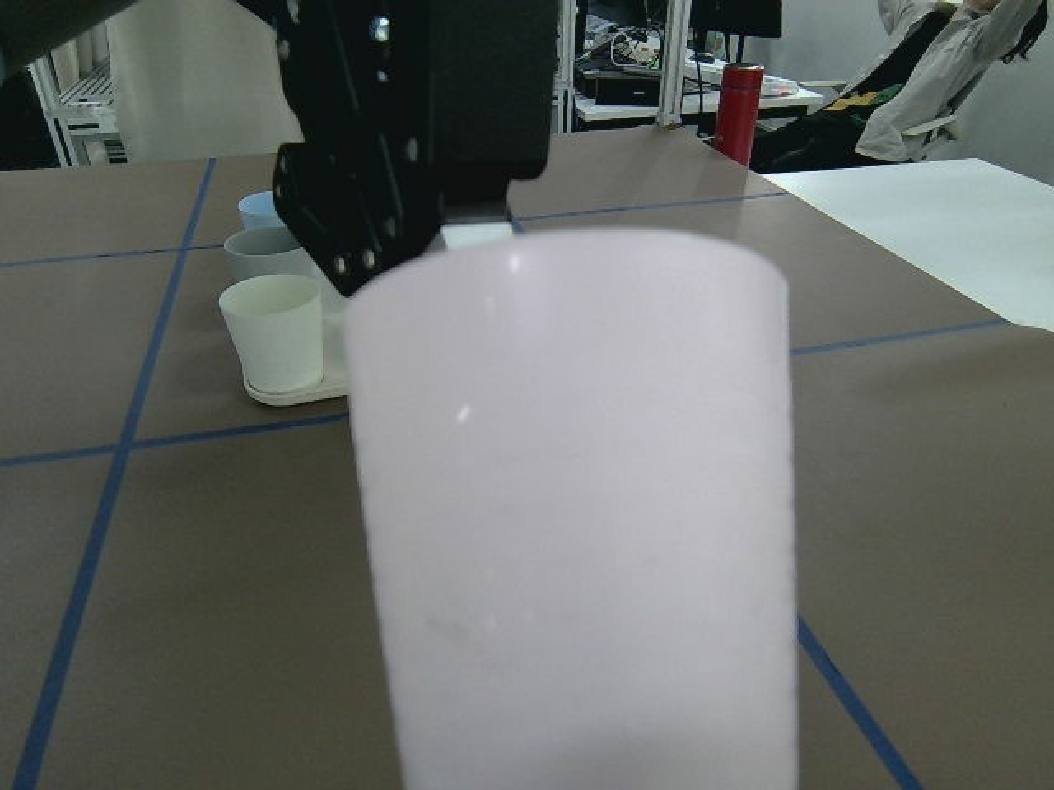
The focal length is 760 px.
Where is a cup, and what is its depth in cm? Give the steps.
Location: (272, 311)
Edges: (268, 275), (276, 392)
Span in pixels = sqrt((276 - 268)**2 + (392 - 275)**2) = 117 px
Physical span ~ 9.5 cm
Distance = focal length * physical span / span in pixels = 760 * 9.5 / 117 = 61.7 cm
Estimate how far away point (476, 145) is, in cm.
17.9
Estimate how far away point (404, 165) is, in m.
0.19
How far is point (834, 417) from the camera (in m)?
0.60
